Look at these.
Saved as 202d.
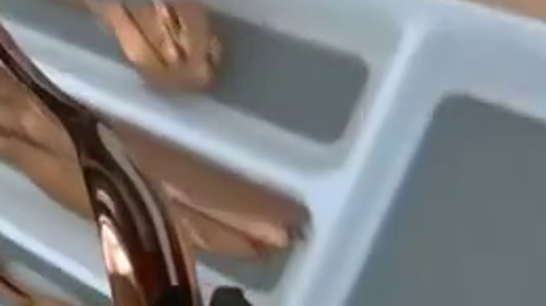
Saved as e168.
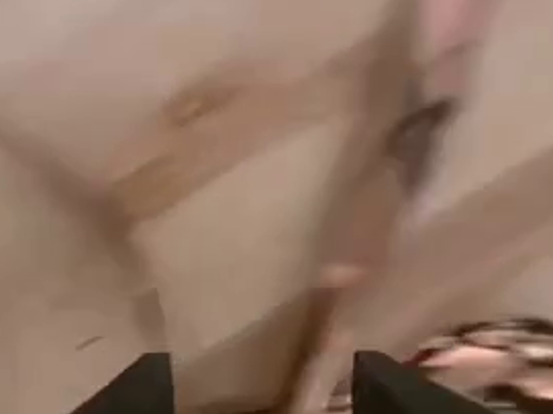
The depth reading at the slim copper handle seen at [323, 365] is 169 mm.
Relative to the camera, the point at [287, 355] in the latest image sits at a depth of 166 mm.
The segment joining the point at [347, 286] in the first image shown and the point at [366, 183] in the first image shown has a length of 40 mm.
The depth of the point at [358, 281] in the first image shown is 247 mm.
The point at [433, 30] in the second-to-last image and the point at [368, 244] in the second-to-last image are 78 mm apart.
